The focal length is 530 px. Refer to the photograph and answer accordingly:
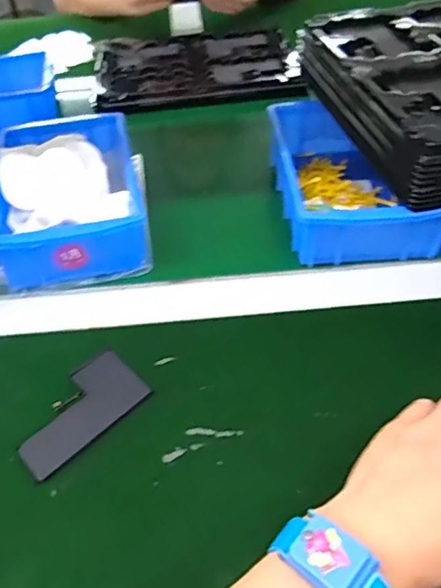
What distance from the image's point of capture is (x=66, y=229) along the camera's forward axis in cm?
42.1

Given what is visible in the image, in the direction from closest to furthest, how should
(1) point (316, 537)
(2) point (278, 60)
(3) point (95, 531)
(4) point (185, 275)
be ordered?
(1) point (316, 537), (3) point (95, 531), (4) point (185, 275), (2) point (278, 60)

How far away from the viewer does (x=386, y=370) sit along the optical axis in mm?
386

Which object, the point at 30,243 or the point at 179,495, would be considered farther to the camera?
the point at 30,243

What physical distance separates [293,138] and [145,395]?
339 millimetres

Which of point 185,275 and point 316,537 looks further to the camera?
point 185,275

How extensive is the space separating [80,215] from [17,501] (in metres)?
0.232

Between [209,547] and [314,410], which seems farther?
[314,410]

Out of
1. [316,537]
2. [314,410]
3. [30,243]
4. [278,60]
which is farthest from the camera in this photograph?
[278,60]

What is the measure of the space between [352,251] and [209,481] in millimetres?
230

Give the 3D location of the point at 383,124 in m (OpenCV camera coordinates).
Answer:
(0.134, -0.141, 0.437)

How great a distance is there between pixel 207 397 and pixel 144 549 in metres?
0.105

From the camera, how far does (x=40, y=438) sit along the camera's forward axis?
0.361m

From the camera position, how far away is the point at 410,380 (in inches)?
14.77

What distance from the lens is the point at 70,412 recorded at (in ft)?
1.230

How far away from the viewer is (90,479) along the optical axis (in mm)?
349

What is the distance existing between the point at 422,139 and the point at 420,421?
0.672ft

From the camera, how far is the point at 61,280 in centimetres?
46.3

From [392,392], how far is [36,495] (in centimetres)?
24.1

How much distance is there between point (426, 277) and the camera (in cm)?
46.9

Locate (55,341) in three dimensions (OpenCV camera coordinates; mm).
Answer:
(-131, 37, 413)

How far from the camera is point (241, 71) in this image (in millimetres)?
718

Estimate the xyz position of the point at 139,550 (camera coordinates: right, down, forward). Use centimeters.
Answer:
(-4.9, 15.2, 32.5)
